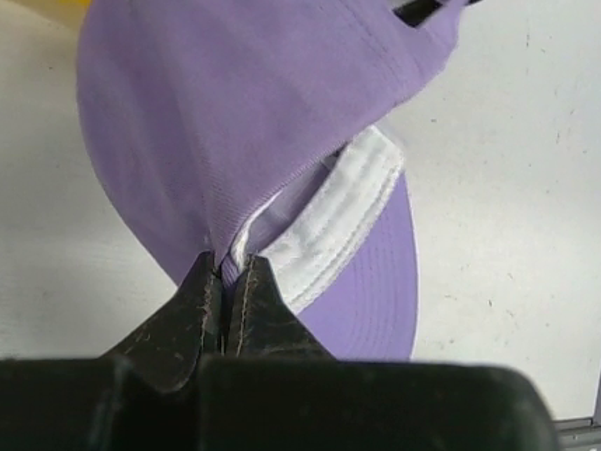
The lavender cap at [243, 76] lies at roughly 15 cm from the camera.
Point [598, 230] lies at roughly 79 cm from the camera.
Point [30, 170] lies at roughly 37 cm from the camera.
Point [21, 418] lies at roughly 3 cm from the camera.
Point [563, 137] lies at roughly 72 cm from the camera.
Point [545, 432] lies at roughly 3 cm from the camera.
The picture puts point [21, 72] at a depth of 36 cm.
